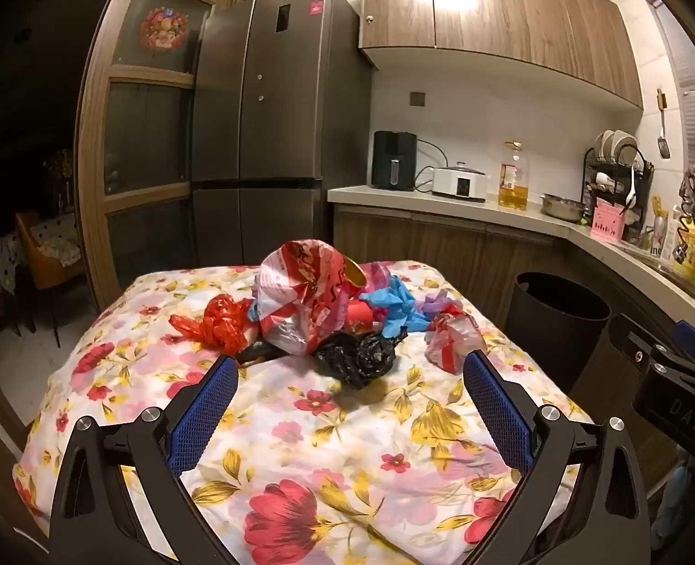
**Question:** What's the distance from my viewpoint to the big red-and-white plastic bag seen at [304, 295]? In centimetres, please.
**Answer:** around 32.2 cm

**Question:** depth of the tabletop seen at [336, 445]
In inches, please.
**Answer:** around 9.4 in

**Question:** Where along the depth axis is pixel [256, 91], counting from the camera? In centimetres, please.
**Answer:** around 89.4 cm

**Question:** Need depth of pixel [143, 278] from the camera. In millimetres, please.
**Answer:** around 585 mm

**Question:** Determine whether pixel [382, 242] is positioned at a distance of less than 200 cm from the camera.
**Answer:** yep

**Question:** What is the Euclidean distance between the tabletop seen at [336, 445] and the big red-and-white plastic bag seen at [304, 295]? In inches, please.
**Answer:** around 6.8 in

